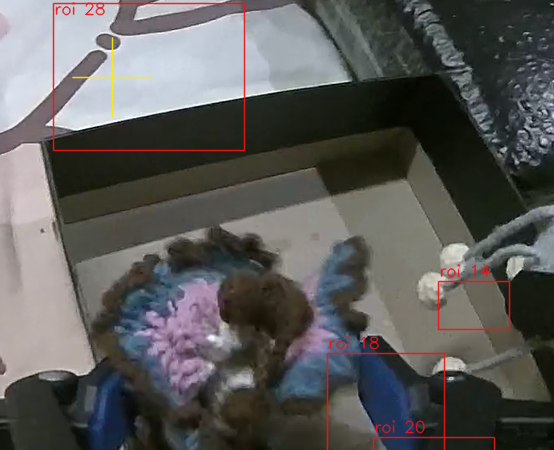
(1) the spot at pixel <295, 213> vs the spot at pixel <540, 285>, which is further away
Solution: The spot at pixel <295, 213>
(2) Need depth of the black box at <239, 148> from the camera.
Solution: 27.9 cm
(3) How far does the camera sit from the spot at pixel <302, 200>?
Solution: 30.9 cm
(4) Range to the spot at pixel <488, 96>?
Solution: 28.6 cm
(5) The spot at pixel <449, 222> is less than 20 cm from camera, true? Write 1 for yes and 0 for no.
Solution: 0
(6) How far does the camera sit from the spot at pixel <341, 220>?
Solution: 31.0 cm
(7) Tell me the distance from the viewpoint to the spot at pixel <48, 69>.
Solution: 31.0 cm
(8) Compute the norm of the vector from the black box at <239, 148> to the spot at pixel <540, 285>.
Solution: 15.8 cm
